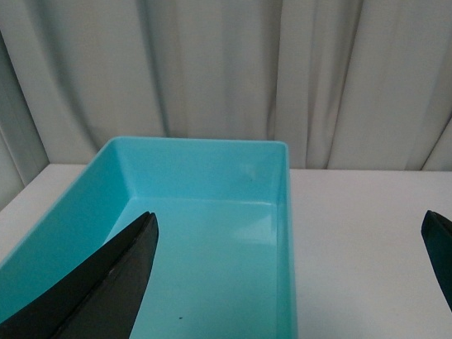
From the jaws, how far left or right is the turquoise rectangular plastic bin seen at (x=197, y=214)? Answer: left: 88 mm
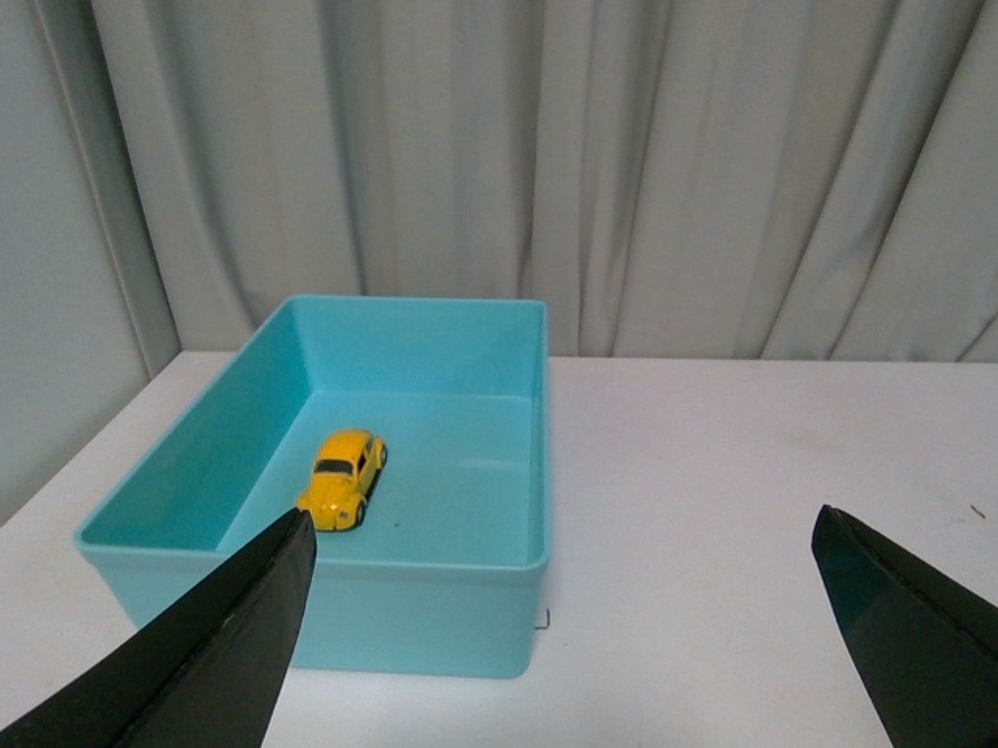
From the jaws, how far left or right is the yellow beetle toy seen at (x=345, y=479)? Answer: left: 115 mm
